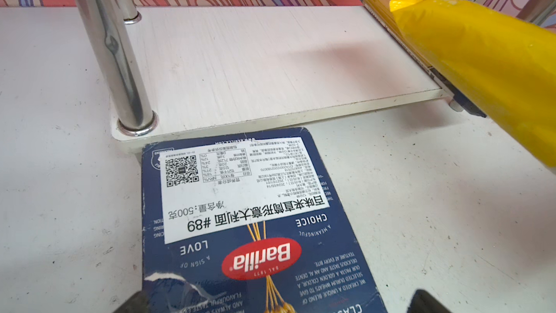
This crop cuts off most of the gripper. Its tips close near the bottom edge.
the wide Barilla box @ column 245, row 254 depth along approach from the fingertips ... 5.7 centimetres
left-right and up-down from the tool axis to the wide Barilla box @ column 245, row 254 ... left by 2.0 centimetres / down by 3.4 centimetres
